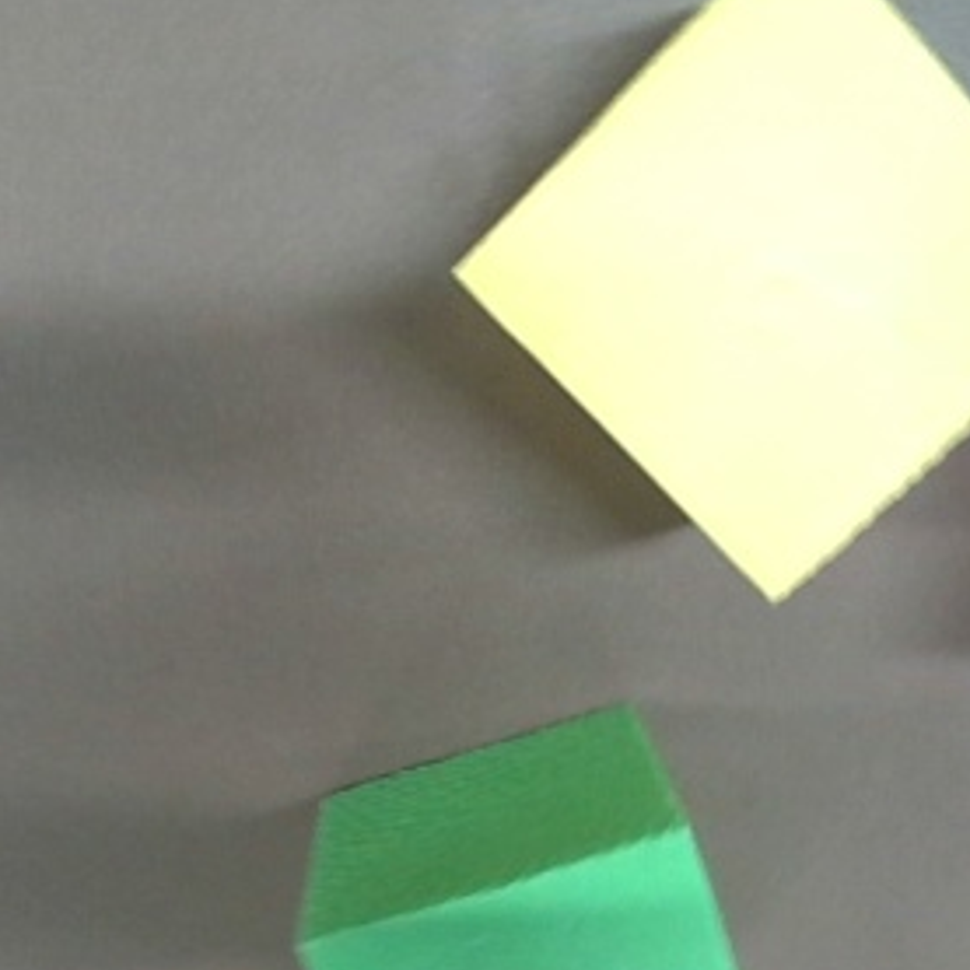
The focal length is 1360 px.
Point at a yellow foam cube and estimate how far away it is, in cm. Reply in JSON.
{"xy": [789, 271], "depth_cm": 17.1}
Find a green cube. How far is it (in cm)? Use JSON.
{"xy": [516, 954], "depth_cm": 19.8}
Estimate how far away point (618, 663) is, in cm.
24.6
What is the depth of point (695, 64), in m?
0.165
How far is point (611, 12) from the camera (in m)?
0.218
